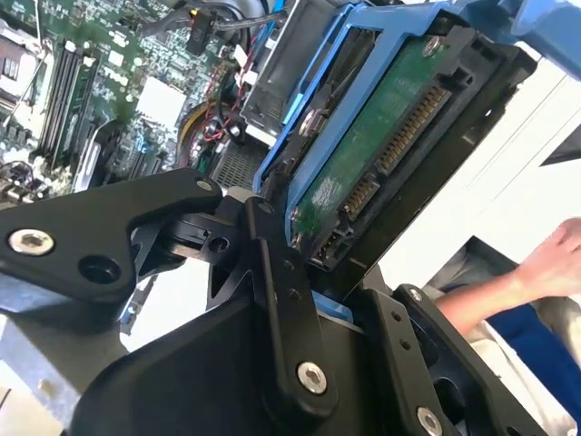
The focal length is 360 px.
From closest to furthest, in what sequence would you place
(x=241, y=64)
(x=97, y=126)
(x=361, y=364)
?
(x=361, y=364), (x=241, y=64), (x=97, y=126)

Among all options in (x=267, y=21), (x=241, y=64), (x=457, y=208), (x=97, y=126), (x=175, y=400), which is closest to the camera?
(x=175, y=400)

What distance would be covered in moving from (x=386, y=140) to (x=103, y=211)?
0.073m

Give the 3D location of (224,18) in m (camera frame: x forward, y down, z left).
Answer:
(0.380, -0.210, 0.068)

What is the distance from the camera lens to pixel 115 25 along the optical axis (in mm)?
383

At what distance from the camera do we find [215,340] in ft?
0.240

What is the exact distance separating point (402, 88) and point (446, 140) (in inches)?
0.79

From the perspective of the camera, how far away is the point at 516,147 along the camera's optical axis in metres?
0.478

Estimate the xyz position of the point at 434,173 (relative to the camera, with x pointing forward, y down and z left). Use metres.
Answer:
(0.094, -0.011, -0.038)

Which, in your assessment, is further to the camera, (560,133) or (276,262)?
(560,133)

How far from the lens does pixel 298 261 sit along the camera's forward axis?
99 millimetres

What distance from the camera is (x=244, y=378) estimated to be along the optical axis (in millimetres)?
69

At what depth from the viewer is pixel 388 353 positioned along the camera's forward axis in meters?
0.085

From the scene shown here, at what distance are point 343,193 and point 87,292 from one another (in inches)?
2.77

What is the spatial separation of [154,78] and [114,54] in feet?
0.158

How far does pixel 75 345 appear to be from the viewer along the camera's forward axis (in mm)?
64

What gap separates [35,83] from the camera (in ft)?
1.334

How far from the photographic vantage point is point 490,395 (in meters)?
0.088

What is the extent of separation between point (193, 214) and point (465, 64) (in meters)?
0.081

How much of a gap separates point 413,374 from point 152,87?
41.9 cm

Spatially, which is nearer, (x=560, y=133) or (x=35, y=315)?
(x=35, y=315)

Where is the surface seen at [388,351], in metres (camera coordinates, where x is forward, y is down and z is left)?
(0.086, 0.032, -0.024)
